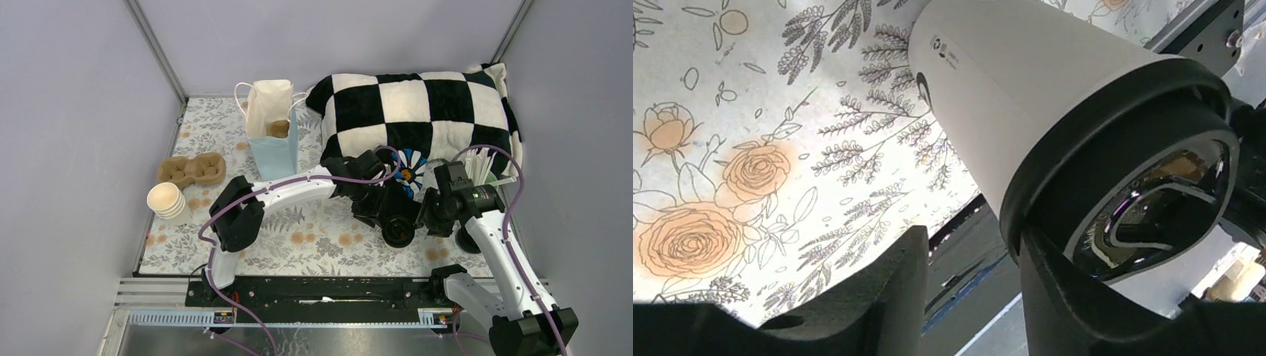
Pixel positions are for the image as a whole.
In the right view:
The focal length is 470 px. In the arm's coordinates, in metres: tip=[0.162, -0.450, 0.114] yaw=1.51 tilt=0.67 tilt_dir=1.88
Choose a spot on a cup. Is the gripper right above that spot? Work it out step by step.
Cup: at (1031, 88)
Spot straight below the gripper: (846, 104)
Gap right in the image ≈ 0.025 m
Gap up in the image ≈ 0.040 m
Image right, in the arm's axes = (cos(yaw), sin(yaw)) = (cos(1.51), sin(1.51)) = (0.061, 0.998)
Image up, in the arm's axes = (-sin(yaw), cos(yaw)) = (-0.998, 0.061)
Move = gap right × image right + gap up × image up = 0.025 × (0.061, 0.998) + 0.040 × (-0.998, 0.061) = (-0.038, 0.027) m
Target = tip + move = (0.162, -0.450) + (-0.038, 0.027) = (0.124, -0.423) m
Length of the move = √((-0.038)² + 0.027²) = 0.047 m
Lined up (within 0.02 m)? 0.047 ≥ 0.02, so no
